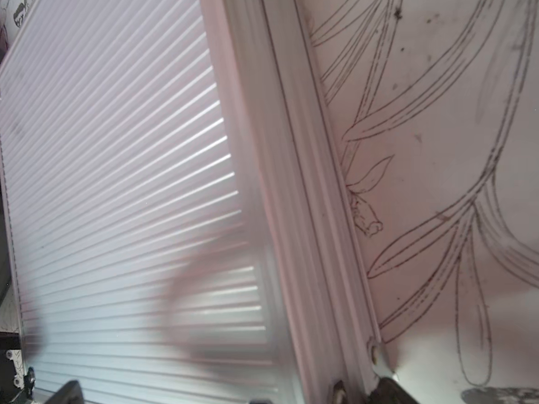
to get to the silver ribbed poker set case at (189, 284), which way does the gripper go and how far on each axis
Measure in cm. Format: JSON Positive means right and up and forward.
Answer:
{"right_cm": -1.4, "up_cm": 2.2, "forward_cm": 2.5}
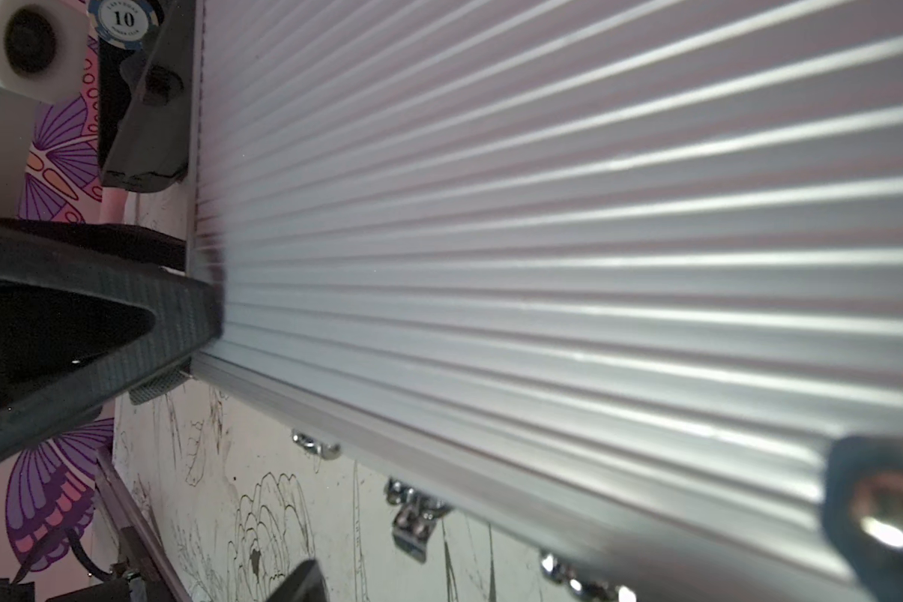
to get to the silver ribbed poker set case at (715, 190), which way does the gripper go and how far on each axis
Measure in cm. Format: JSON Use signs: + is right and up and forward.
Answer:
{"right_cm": 2.3, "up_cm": 7.3, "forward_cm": -0.7}
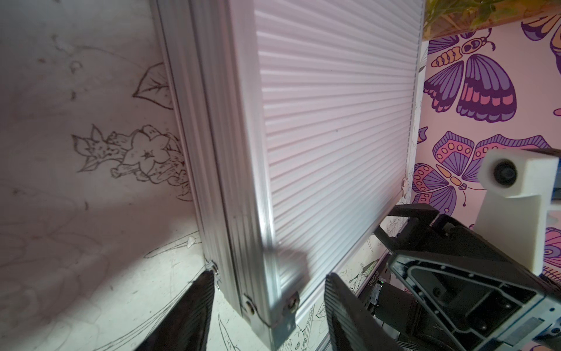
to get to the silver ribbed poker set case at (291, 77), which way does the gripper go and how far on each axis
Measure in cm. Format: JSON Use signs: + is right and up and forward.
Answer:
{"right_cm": 0.6, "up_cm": 8.5, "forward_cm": 1.0}
